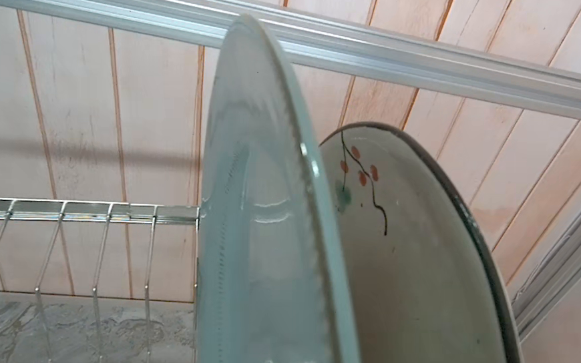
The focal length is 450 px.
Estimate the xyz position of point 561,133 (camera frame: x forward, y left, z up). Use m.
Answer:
(0.461, -0.300, 0.050)

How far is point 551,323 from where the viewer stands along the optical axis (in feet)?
1.971

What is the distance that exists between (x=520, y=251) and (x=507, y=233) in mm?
47

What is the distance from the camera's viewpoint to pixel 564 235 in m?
0.560

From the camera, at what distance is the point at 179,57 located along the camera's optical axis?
418 mm

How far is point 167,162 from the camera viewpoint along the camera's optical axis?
490 mm

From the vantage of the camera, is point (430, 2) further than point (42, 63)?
No

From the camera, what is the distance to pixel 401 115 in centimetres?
45.3

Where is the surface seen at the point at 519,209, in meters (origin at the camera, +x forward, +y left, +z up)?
(0.534, -0.291, -0.034)

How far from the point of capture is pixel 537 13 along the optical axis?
380mm

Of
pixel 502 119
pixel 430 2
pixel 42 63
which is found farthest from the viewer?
pixel 502 119

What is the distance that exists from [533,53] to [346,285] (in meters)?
0.426

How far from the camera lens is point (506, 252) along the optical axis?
1.924ft

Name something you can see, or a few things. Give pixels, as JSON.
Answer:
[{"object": "cream plate", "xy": [436, 327]}]

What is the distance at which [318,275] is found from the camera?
6.6 centimetres

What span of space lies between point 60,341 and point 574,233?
642 mm

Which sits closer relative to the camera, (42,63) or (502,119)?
(42,63)

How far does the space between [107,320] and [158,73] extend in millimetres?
305
